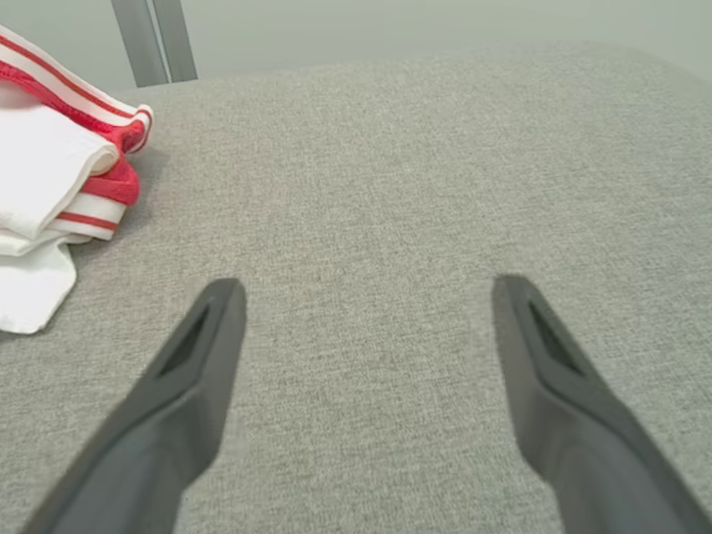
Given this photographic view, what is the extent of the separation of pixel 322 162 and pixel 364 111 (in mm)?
70

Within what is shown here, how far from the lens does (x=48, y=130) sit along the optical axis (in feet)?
0.853

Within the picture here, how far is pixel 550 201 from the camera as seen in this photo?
0.960 feet

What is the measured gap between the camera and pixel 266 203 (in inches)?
11.62

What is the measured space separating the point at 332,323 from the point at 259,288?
36mm

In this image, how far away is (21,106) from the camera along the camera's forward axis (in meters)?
0.266

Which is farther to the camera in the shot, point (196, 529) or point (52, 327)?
point (52, 327)

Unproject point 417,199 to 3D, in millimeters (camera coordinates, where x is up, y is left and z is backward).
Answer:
(33, -29, -296)

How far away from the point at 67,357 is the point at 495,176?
0.212 m

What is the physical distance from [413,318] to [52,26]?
0.642 meters

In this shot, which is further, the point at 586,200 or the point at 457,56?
the point at 457,56

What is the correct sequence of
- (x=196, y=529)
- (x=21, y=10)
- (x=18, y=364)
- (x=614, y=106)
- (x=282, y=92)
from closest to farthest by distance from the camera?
(x=196, y=529) < (x=18, y=364) < (x=614, y=106) < (x=282, y=92) < (x=21, y=10)

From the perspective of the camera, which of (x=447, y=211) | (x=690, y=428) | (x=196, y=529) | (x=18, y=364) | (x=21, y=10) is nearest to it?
(x=196, y=529)

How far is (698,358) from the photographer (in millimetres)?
222

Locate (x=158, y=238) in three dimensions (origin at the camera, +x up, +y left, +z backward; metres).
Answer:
(0.013, 0.089, -0.277)

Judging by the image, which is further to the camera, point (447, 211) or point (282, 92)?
point (282, 92)

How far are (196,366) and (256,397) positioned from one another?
131 mm

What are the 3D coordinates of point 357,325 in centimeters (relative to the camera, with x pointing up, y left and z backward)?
(-2.2, 0.0, -23.5)

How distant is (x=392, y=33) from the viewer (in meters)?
0.746

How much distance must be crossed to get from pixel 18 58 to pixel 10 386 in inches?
5.56

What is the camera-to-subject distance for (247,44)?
2.410ft

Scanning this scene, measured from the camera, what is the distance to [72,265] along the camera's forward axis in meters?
0.264

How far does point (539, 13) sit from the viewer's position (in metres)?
0.752
